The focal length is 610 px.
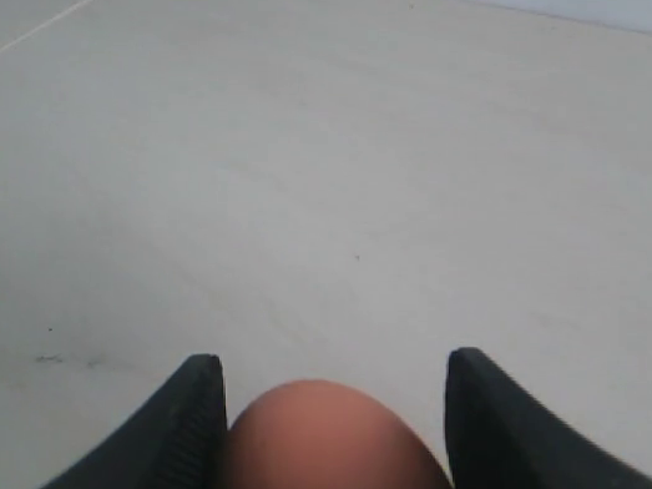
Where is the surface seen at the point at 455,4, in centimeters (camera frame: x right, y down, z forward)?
(9.2, -17.0, 43.4)

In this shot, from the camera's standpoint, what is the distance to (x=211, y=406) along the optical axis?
108 millimetres

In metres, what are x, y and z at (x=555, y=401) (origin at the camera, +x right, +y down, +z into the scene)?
(0.084, 0.057, 0.228)

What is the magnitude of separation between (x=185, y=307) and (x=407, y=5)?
286 millimetres

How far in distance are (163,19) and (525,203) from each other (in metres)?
0.372

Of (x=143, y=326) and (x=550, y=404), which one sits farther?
(x=143, y=326)

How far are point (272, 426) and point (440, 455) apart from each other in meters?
0.135

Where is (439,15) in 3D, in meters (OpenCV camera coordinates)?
(0.080, -0.161, 0.430)

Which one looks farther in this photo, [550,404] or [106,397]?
[106,397]

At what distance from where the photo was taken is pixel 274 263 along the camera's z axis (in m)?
0.304

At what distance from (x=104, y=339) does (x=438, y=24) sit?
0.298 meters

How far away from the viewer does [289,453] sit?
10.1 cm

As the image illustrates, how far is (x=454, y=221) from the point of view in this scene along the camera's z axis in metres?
0.297

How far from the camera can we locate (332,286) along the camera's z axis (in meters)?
0.286

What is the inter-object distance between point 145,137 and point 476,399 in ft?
1.162

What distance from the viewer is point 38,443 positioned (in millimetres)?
263

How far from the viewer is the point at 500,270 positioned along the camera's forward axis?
0.272 meters

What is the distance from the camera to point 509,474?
85 mm

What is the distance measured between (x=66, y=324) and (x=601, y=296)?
247mm

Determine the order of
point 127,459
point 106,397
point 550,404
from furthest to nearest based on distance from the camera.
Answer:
1. point 106,397
2. point 550,404
3. point 127,459

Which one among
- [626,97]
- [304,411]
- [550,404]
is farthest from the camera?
[626,97]

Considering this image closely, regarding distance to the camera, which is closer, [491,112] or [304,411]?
[304,411]

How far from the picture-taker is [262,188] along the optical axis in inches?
13.59
